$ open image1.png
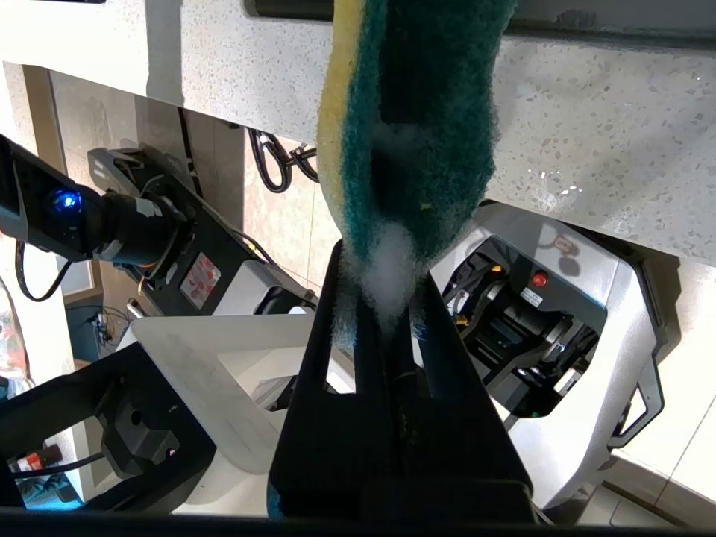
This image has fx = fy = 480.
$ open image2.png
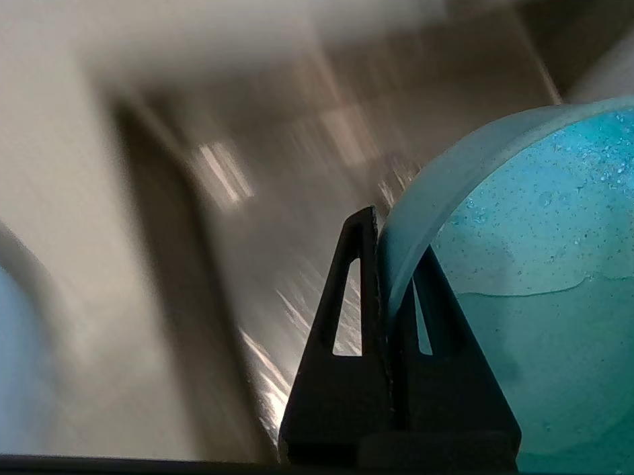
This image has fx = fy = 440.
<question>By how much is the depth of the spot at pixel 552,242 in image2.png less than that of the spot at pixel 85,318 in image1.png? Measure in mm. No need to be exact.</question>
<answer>2996</answer>
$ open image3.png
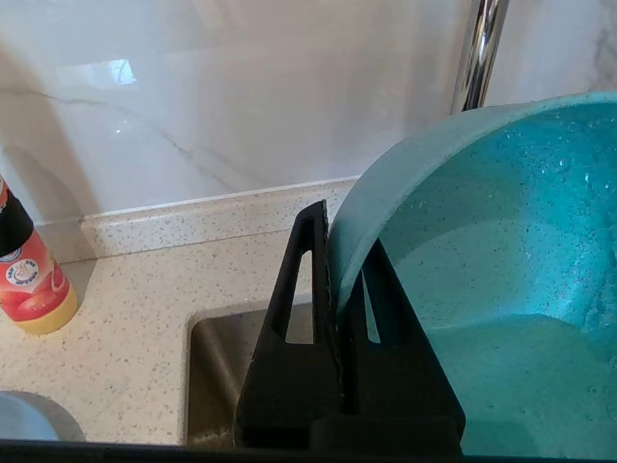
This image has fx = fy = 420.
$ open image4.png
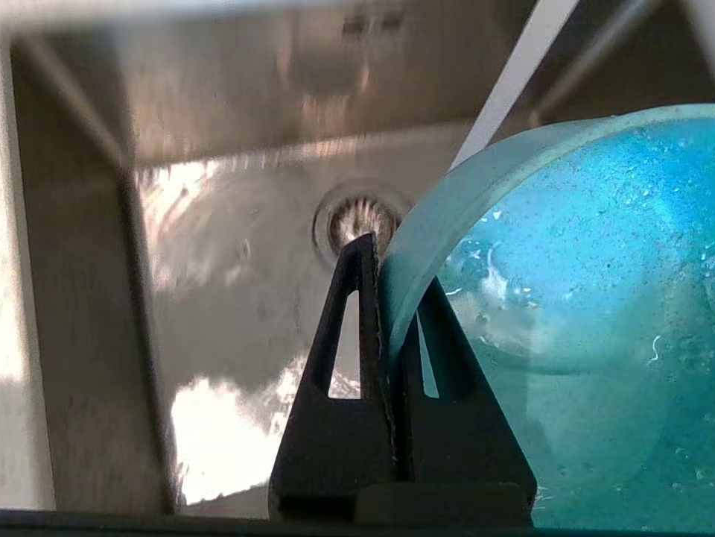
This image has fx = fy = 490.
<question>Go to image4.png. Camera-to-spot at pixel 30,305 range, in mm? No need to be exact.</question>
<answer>257</answer>
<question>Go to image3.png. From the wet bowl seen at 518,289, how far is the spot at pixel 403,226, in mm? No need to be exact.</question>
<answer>51</answer>
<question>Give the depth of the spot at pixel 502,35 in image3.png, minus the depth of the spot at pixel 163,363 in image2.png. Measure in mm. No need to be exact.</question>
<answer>85</answer>
